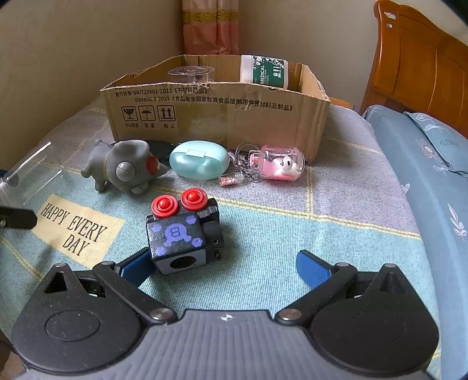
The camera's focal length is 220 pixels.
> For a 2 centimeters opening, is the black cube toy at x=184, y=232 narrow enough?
No.
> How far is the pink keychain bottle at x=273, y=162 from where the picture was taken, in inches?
Around 7.6 inches.
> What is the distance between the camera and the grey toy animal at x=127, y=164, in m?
Around 0.161 meters.
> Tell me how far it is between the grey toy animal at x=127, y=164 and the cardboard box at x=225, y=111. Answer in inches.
Around 4.1 inches.
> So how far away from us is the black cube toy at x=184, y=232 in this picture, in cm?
Around 13.2 centimeters.
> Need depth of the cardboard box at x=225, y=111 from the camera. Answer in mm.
Around 199 millimeters.
